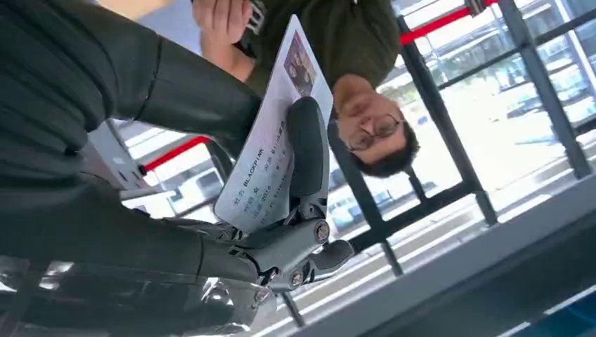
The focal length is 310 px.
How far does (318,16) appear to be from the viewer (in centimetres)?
93.4

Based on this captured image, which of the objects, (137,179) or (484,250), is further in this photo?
(484,250)

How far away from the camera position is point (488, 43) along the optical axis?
3.090 m

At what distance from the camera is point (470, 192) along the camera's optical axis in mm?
3216

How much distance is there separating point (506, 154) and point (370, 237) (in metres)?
1.687

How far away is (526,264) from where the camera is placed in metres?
3.038

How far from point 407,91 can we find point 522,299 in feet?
7.931

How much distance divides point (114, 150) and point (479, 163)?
3.338 meters

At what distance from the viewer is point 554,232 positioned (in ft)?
10.281

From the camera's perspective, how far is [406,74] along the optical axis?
3208 millimetres

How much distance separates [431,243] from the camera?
3.391 meters

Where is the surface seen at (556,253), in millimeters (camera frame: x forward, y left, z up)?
(3039, -2604, -844)

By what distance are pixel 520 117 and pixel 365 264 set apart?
2.273 metres

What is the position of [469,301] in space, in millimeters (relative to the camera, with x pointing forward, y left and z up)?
(3039, -1729, -1325)

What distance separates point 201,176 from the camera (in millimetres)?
3294

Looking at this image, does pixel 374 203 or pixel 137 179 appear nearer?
pixel 137 179

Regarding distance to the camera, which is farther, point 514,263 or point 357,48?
point 514,263

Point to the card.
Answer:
(273,163)
